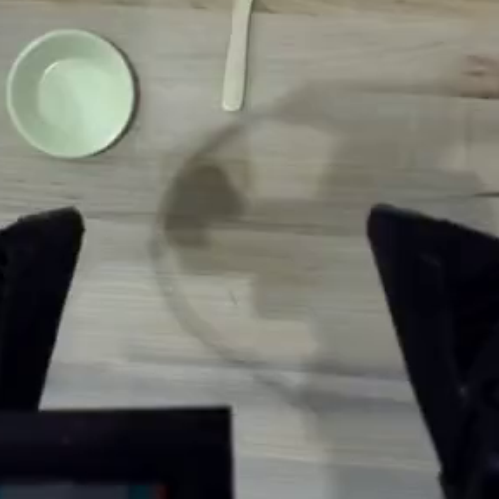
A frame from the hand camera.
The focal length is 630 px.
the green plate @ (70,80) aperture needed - 3.2 inches
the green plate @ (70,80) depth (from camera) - 15.7 inches
